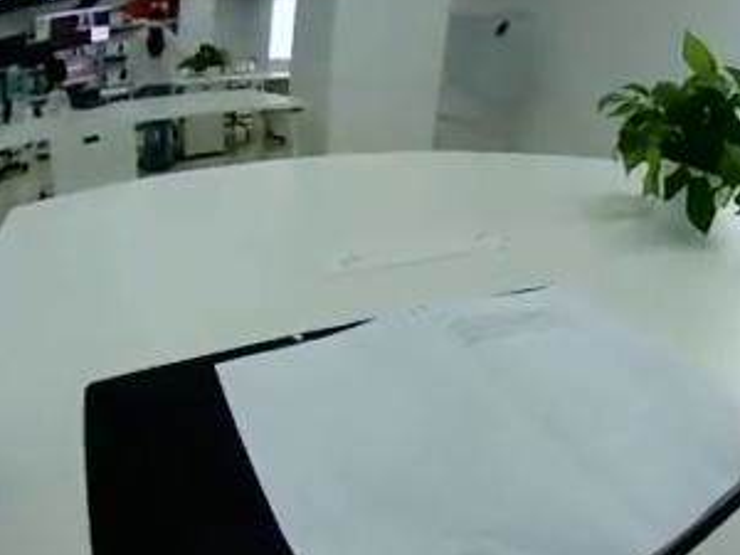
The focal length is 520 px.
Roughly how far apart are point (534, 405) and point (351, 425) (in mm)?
132

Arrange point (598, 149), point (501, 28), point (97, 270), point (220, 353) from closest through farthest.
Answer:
point (220, 353), point (97, 270), point (598, 149), point (501, 28)

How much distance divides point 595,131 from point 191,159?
11.800ft

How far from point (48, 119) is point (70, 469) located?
9.384ft

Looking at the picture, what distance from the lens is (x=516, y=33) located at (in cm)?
311.7

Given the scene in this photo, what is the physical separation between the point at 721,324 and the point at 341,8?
265.1cm

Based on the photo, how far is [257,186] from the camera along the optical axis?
0.909 m

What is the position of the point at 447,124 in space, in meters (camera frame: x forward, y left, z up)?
(3.844, -0.562, 1.185)

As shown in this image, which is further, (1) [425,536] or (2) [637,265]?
(2) [637,265]

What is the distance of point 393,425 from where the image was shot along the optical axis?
1.102 feet

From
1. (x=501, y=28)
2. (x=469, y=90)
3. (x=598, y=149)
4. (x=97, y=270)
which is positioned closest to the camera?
(x=97, y=270)

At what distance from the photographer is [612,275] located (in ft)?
2.046

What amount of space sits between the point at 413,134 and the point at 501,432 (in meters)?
3.022

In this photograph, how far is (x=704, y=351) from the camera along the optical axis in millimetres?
456

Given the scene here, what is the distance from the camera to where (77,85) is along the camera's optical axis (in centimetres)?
386.1

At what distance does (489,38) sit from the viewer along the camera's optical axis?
10.895 feet

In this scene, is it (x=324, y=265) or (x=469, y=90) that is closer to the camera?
(x=324, y=265)

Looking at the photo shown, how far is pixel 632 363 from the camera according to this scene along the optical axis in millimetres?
407

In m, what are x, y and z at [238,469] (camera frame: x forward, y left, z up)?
(0.299, 0.084, -0.115)

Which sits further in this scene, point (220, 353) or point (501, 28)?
point (501, 28)

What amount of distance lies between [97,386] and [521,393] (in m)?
0.334

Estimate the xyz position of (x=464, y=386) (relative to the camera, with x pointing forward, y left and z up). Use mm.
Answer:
(374, -70, -80)

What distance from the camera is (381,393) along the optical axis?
36.9cm
